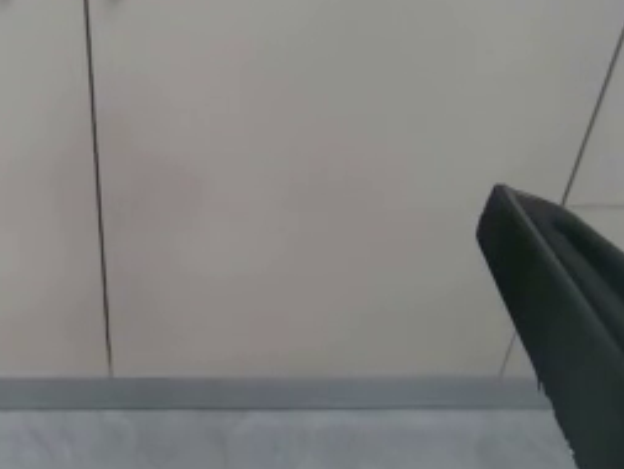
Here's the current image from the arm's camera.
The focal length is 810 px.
Using depth, how far is the point at x=139, y=220 from the point at x=304, y=391? (Unit: centimeters) A rough figure will do. 35 centimetres.
Looking at this photo, what's the depth of the point at x=304, y=391? (Unit: centimeters) A rough figure will do. 96 centimetres.
how much farther is the point at x=119, y=383 compared to the point at x=139, y=220
(Unit: centimeters) A rough figure will do. 19 centimetres.
How far away from the viewer does the point at x=265, y=324 sit? (Unit: centimeters) A rough figure will do. 82 centimetres.
Is the point at x=50, y=445 nearer the camera than the point at x=213, y=124 is? Return a boolean. False
How far does the point at x=378, y=30 lie from the point of view of this shot? (Unit: centimeters) A rough figure will do. 64 centimetres.
distance from the point at x=50, y=445 to the point at x=213, y=124? (Unit: centimeters) A rough figure will do. 47 centimetres.
